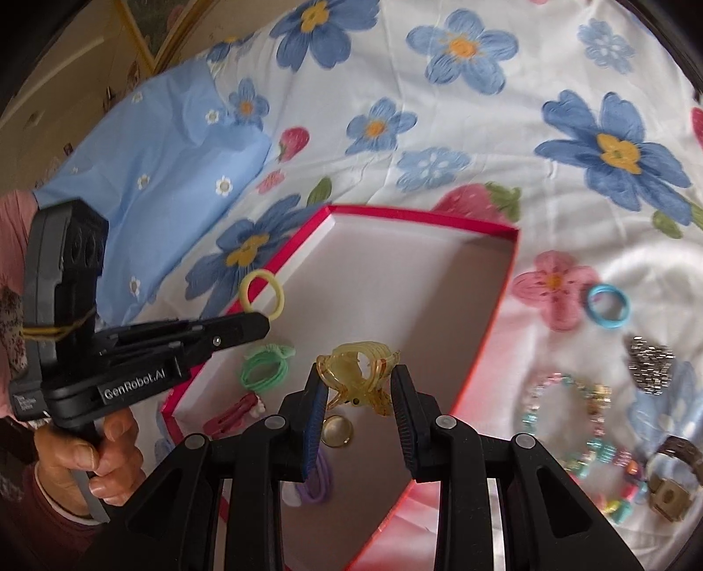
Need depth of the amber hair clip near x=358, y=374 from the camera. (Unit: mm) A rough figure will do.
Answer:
approx. 117mm
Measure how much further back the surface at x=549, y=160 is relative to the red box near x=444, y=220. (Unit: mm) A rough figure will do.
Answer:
approx. 37mm
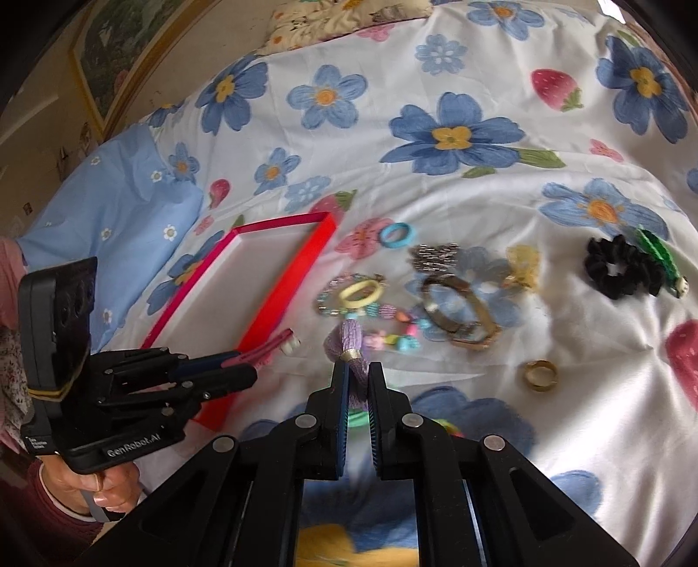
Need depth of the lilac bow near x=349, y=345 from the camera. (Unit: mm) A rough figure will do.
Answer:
approx. 137mm
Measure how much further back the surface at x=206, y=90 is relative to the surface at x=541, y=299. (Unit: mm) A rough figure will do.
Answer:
approx. 338mm
